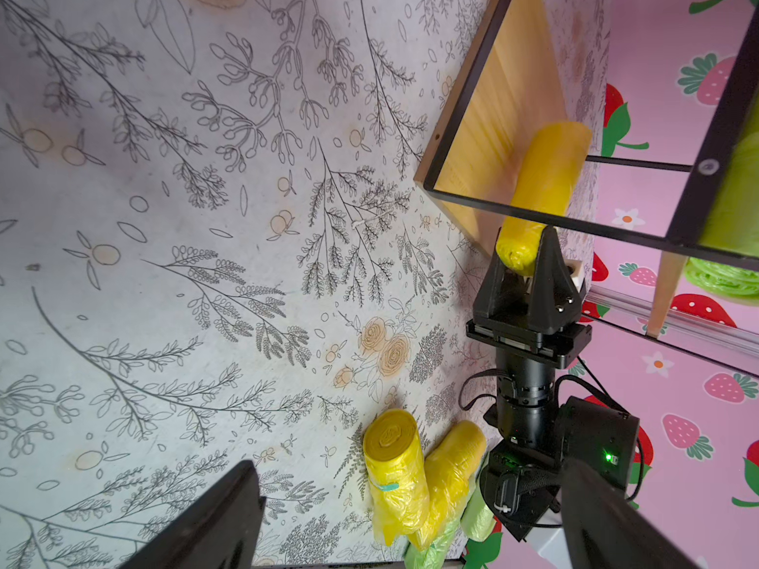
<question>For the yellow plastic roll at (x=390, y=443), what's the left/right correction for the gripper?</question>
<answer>0.022 m left</answer>
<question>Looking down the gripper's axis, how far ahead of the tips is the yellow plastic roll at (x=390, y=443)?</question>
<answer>approx. 0.132 m</answer>
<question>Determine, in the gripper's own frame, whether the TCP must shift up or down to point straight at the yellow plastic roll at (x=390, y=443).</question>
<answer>down</answer>
